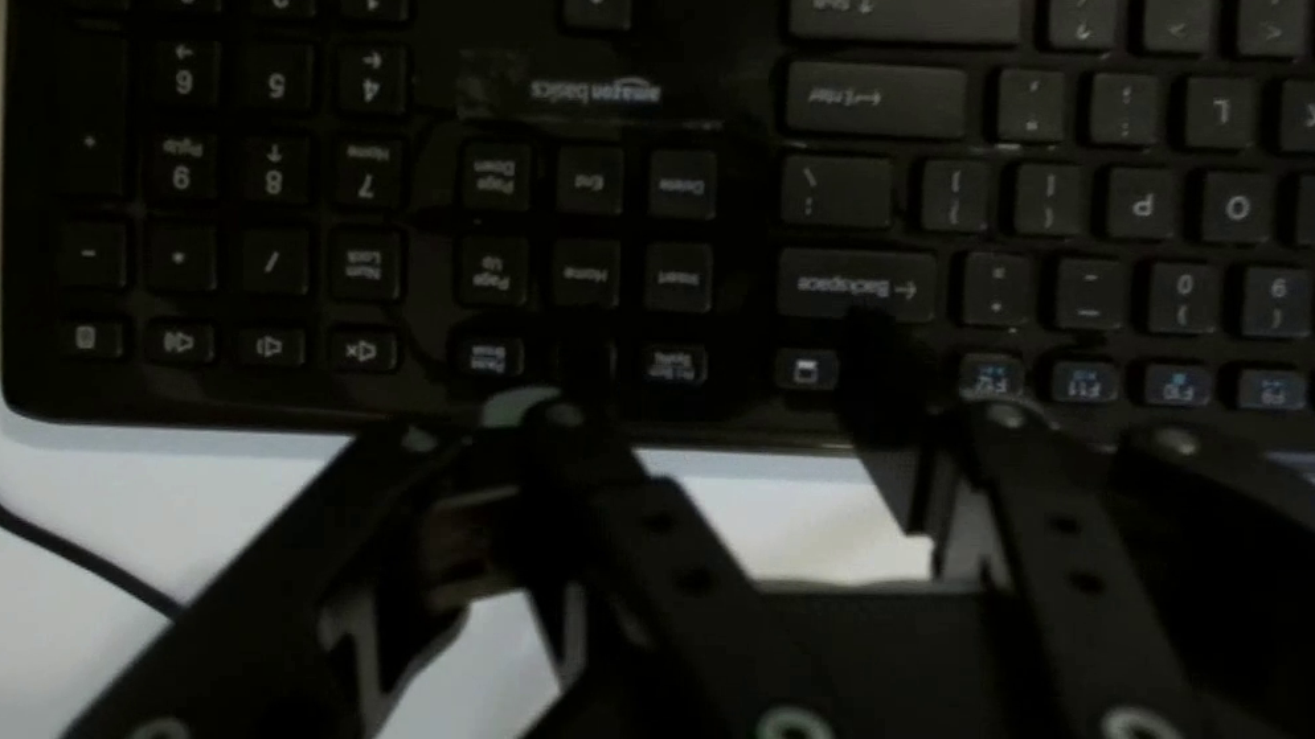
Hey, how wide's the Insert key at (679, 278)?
~14 millimeters.
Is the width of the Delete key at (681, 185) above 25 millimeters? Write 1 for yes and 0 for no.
0
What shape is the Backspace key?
A wide rectangle
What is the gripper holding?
Nothing that can be seen
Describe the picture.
A dark gripper reaches toward a black Amazon Basics keyboard that appears upside down on a white surface.
